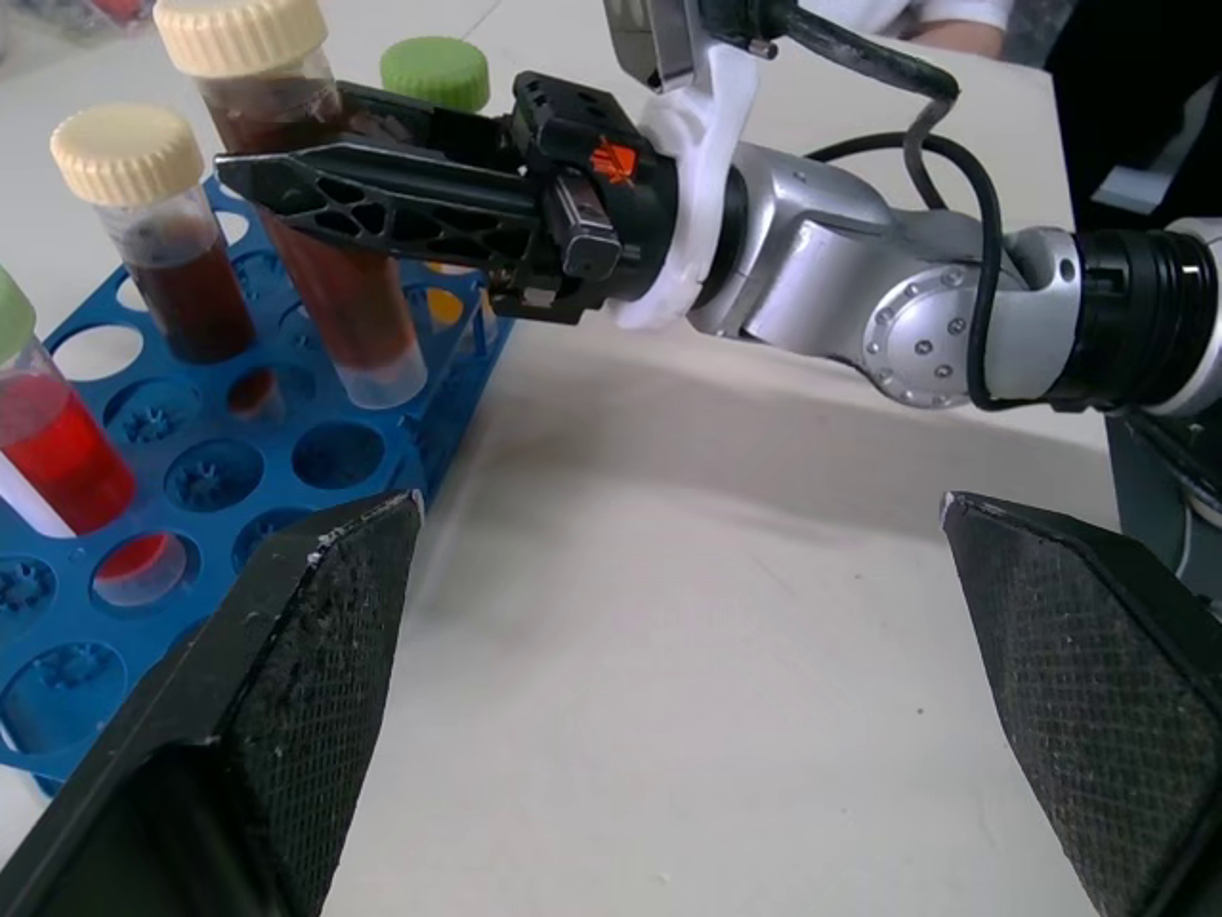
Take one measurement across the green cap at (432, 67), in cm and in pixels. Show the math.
Actual size ≈ 3.4 cm
Endpoints: (383, 57), (487, 80)
Apparent size = √((487 - 383)² + (80 - 57)²) = 107 px
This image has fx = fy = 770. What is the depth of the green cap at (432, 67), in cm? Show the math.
Depth = focal length · actual size / apparent size = 770 · 3.4 / 107 = 24.5 cm
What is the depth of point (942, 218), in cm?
24.6
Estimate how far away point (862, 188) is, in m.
0.230
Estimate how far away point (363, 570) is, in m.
0.082
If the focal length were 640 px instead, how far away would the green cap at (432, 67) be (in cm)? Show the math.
Depth = focal length · actual size / apparent size = 640 · 3.4 / 107 = 20.3 cm
